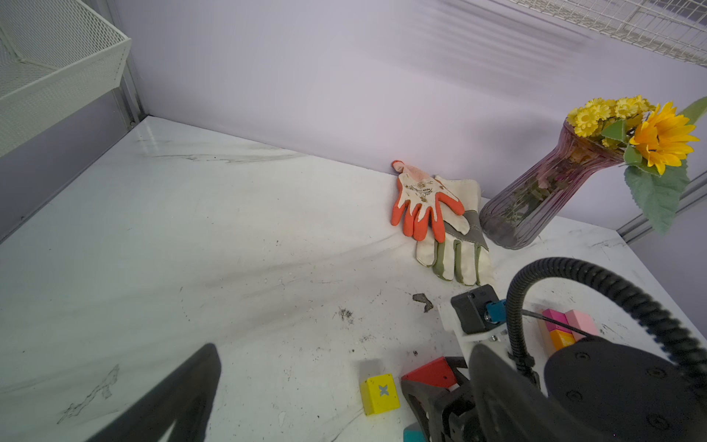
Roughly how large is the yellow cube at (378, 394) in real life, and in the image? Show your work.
Real span ≈ 3.7 cm
Edge pixels: (362, 398), (396, 390)
Apparent span = √((396 - 362)² + (398 - 390)²) = 35 px
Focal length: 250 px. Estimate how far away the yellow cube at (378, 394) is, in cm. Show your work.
Distance = focal length · real span / apparent span = 250 · 3.7 / 35 = 26.4 cm
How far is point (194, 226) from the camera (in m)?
0.36
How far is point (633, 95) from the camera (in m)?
0.44
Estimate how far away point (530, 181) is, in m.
0.43
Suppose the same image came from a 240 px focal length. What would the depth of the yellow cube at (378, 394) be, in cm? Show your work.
Distance = focal length · real span / apparent span = 240 · 3.7 / 35 = 25.4 cm
